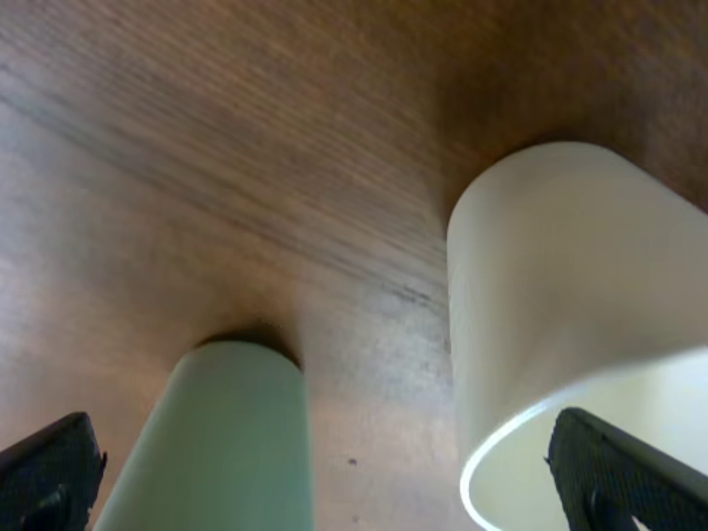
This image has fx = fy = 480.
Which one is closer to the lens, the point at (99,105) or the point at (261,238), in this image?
The point at (99,105).
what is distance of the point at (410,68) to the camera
~12.4 centimetres.
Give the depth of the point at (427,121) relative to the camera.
~13.4 centimetres.
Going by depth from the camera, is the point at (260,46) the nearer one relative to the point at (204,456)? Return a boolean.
True
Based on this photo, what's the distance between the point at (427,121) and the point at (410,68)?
~1.5 centimetres.
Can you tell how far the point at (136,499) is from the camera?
~13.7 centimetres.
